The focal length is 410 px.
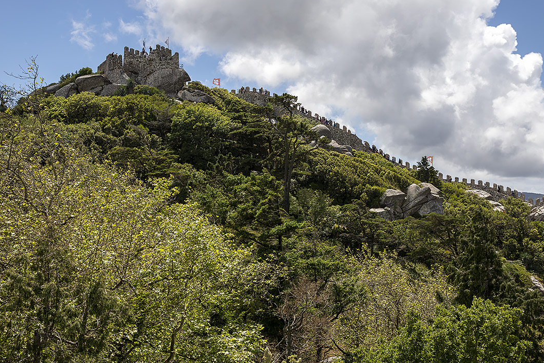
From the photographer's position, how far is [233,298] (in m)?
16.3

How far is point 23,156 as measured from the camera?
14559 millimetres

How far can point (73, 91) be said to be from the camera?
2188 inches

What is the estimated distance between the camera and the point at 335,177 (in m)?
41.7

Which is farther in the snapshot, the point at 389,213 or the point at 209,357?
the point at 389,213

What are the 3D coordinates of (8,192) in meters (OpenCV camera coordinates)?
(-8.52, 0.34, 13.64)

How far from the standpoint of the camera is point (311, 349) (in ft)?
56.9

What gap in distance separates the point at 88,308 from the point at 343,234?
80.2 ft

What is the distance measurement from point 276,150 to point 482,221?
20.9 m

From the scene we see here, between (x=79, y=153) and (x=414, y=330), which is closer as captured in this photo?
(x=414, y=330)

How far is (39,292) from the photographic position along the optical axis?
345 inches

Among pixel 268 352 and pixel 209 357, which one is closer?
pixel 268 352

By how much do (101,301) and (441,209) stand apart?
39078mm

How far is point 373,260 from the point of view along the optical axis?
25712 millimetres

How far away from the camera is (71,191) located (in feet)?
46.8

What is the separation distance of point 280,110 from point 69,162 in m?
46.8

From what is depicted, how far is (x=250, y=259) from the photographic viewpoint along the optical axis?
61.3ft

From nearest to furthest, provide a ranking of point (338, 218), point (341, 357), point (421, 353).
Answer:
point (421, 353) < point (341, 357) < point (338, 218)

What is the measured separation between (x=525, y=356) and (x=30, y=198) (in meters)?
18.7

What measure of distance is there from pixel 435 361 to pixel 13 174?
14.9 metres

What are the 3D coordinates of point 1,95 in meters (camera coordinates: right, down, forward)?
(-8.96, -2.85, 13.91)

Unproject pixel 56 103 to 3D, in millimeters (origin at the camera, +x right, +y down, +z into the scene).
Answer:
(-24306, -8787, 47216)

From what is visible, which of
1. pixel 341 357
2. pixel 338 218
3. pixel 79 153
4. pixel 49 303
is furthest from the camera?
pixel 338 218
